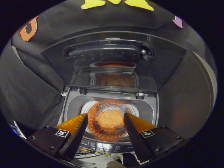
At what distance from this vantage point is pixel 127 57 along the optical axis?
134mm

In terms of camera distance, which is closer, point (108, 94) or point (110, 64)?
point (110, 64)

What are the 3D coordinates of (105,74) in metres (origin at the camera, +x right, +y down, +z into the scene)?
(-0.016, -0.027, 0.184)

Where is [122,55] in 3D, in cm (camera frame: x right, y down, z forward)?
(2.0, -6.2, 13.1)

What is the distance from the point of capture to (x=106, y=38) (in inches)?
4.13

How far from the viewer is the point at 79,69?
17.7 cm

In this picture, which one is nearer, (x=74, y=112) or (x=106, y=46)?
(x=106, y=46)

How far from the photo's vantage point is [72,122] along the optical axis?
0.097 meters

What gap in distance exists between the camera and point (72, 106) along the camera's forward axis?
260 millimetres

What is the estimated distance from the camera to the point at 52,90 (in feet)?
2.676

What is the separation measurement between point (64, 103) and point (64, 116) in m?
0.062

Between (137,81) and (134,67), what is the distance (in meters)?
0.055

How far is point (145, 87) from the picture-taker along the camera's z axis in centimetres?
20.8

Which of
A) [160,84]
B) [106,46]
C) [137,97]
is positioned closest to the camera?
[106,46]

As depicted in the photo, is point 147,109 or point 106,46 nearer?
point 106,46

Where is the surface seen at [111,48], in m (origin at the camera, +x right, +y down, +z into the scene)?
(0.000, -0.072, 0.121)

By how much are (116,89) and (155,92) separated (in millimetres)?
134

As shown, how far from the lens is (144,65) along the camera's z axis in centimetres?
14.3

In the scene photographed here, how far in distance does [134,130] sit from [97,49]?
0.544ft

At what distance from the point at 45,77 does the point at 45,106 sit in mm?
522

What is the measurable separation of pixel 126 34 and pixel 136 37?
0.019m

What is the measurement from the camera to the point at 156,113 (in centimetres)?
19.7

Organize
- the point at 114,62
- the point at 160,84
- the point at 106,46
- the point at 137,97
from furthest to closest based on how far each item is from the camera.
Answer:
the point at 137,97 → the point at 160,84 → the point at 114,62 → the point at 106,46
